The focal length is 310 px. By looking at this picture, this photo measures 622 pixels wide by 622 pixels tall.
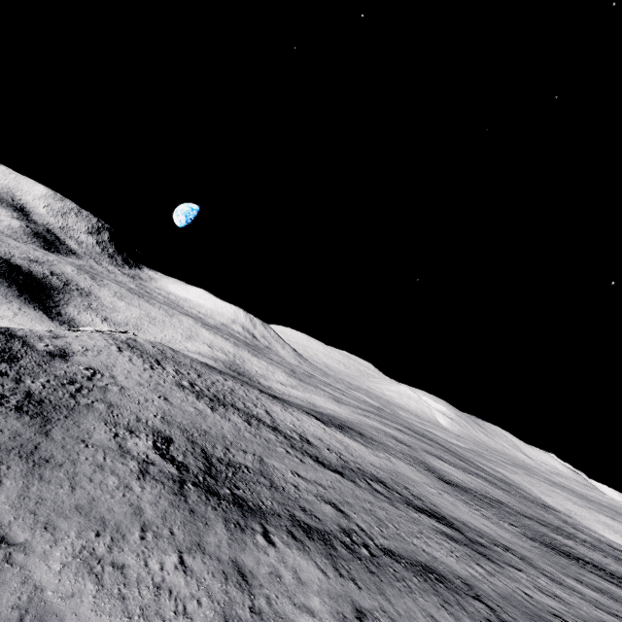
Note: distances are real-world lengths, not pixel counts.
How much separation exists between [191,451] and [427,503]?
23189 millimetres

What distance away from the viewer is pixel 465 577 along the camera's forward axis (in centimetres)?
1683

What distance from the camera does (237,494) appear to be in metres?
15.5

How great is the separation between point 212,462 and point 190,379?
19551mm

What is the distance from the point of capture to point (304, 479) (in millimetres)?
21672

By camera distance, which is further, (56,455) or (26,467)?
(56,455)

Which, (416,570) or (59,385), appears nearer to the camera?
(416,570)

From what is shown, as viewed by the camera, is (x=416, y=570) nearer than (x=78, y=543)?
No

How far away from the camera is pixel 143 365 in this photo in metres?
32.7

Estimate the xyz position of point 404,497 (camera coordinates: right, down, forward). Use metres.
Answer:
(8.55, 16.96, 28.34)

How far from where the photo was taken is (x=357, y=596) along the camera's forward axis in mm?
11586

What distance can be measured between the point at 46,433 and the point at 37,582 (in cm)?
866

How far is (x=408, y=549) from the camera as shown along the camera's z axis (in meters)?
17.4

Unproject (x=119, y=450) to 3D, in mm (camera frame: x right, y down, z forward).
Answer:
(-9407, 6835, 15242)

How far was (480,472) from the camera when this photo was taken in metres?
77.1

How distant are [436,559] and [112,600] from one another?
17215mm

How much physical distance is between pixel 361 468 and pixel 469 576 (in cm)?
1474

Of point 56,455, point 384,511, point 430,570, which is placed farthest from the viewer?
point 384,511

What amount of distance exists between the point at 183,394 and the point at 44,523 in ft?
68.5

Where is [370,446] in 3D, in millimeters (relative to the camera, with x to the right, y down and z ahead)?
(8763, 19876, 45594)

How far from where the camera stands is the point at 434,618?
1216 cm

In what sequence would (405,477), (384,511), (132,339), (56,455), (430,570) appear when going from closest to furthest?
1. (56,455)
2. (430,570)
3. (384,511)
4. (405,477)
5. (132,339)

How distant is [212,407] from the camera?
96.5 feet
